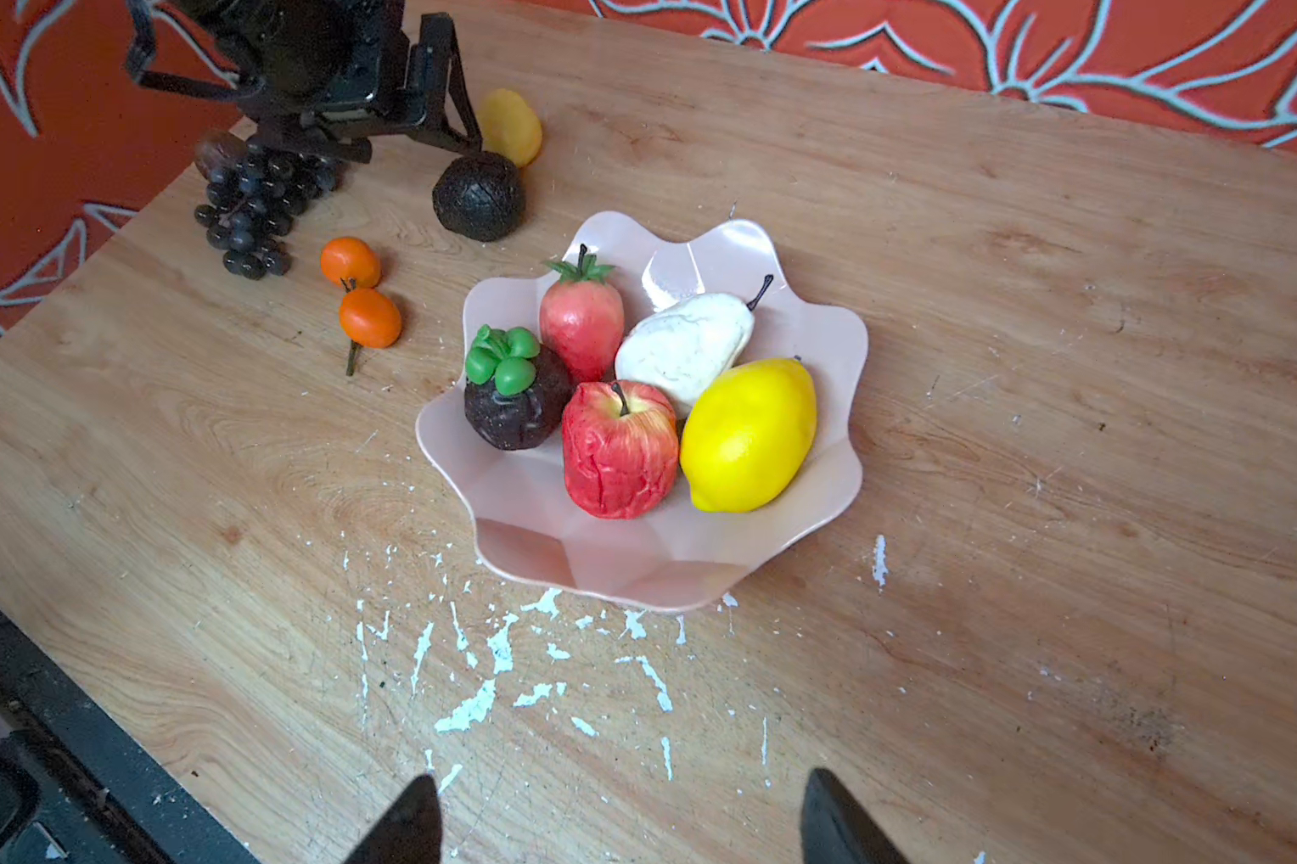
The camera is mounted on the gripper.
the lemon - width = 7 cm
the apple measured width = 6 cm
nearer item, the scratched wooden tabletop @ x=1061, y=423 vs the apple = the apple
